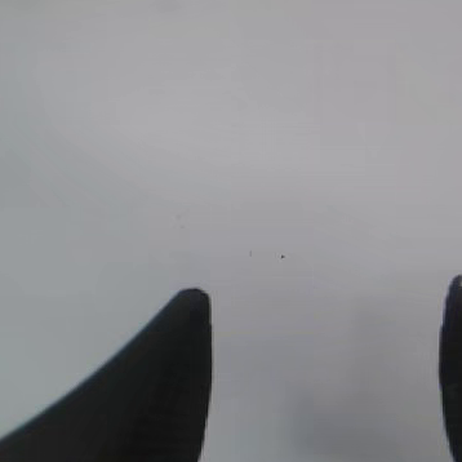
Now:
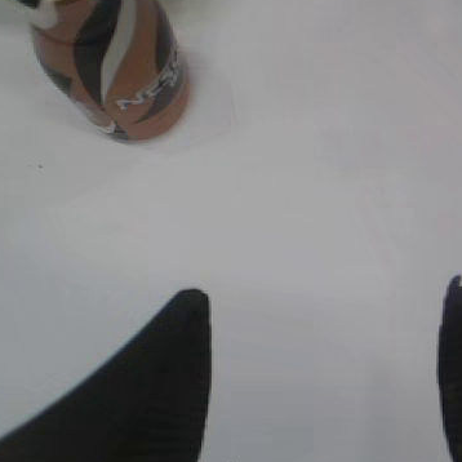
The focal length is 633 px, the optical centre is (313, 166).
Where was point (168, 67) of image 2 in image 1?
out of view
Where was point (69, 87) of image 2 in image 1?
out of view
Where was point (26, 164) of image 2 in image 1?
out of view
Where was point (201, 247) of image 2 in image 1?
[256, 36]
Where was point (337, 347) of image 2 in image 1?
[394, 153]
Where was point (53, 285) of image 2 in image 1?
[97, 63]
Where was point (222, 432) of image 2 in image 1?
[270, 226]
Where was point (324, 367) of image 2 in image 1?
[379, 171]
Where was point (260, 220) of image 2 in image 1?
[321, 12]
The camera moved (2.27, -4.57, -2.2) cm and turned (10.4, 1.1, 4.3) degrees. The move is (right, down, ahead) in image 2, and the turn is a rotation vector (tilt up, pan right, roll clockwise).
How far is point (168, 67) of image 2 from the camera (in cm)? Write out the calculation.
Match in image 1: out of view, so can't triangulate
Depth by eye: about 28.3 cm
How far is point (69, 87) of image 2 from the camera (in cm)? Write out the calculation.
Match in image 1: out of view, so can't triangulate
Depth by eye: about 26.6 cm
